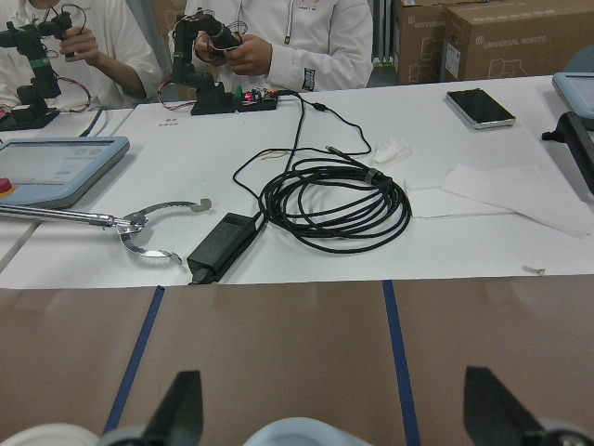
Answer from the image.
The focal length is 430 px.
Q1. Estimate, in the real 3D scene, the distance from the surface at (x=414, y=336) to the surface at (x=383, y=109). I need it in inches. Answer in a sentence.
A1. The actual distance between the surface at (x=414, y=336) and the surface at (x=383, y=109) is close to 25.2 in.

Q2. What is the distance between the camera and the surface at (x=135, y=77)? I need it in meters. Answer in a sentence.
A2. From the lens, the surface at (x=135, y=77) is about 1.304 m away.

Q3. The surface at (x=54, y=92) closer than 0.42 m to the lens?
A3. Nope.

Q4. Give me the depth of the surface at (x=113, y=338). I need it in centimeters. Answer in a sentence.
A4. The distance from the camera to the surface at (x=113, y=338) is 41.5 cm.

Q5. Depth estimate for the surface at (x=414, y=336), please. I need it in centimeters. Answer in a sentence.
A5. Along the camera's viewing axis, the surface at (x=414, y=336) is 38.4 cm out.

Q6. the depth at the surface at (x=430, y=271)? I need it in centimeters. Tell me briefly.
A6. The depth of the surface at (x=430, y=271) is 54.5 cm.

